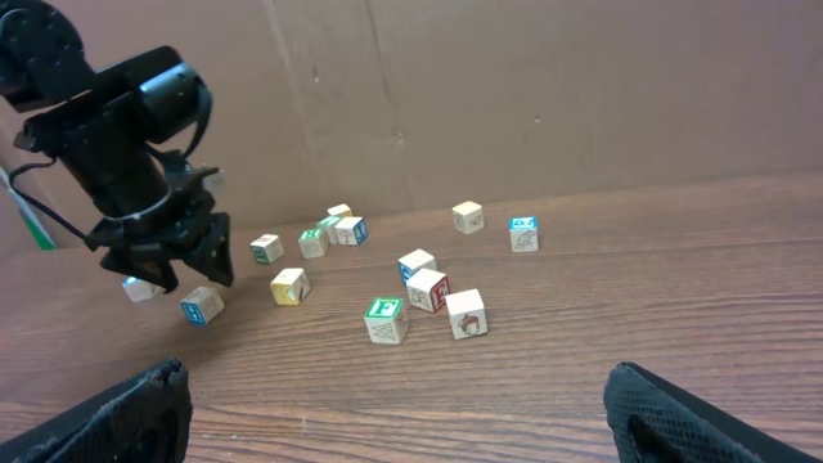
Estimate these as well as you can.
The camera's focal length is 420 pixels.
the blue-faced cube at column 521, row 224 ahead of fingertips along the approach axis ... 0.368 meters
lateral correction for the blue-faced cube at column 521, row 224 ... right
